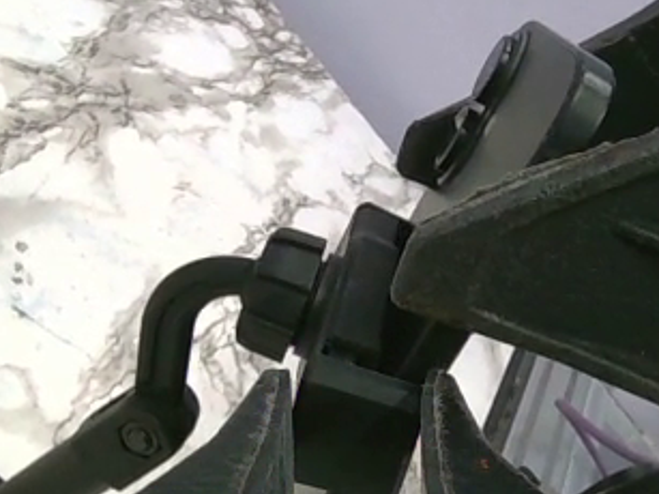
What's the camera depth reading for the ribbed knob? [centimetres]
17.0

need width of the ribbed knob
[centimetres]
1.3

Next: overall length of the ribbed knob. [centimetres]
2.8

